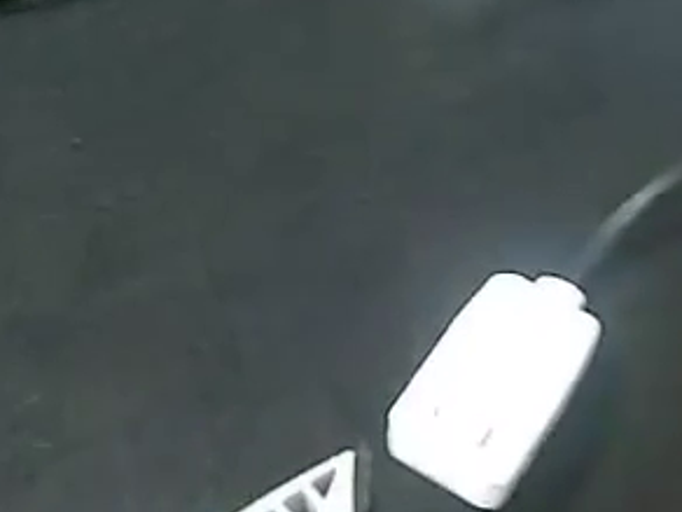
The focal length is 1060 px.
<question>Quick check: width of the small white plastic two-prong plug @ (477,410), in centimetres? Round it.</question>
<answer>roughly 3 cm</answer>
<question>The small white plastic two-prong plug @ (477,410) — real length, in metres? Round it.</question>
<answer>roughly 0.06 m</answer>
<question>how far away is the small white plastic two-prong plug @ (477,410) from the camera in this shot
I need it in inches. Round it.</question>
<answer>roughly 9 in</answer>
